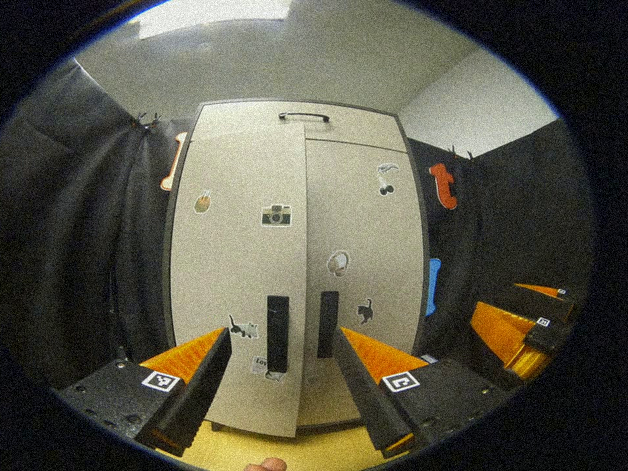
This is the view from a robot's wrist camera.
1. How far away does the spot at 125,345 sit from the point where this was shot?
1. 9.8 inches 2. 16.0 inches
2
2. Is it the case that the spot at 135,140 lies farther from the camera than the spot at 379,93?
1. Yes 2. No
2
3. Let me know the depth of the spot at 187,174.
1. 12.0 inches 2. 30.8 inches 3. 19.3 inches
1
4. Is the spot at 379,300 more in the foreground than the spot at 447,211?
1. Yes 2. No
1
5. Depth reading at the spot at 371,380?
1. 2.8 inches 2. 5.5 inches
1
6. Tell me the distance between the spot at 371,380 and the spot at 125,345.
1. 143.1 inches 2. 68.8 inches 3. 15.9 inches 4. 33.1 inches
4
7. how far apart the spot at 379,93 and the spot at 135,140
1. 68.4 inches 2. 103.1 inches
1
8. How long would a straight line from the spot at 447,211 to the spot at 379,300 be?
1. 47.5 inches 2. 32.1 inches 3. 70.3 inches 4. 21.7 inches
4
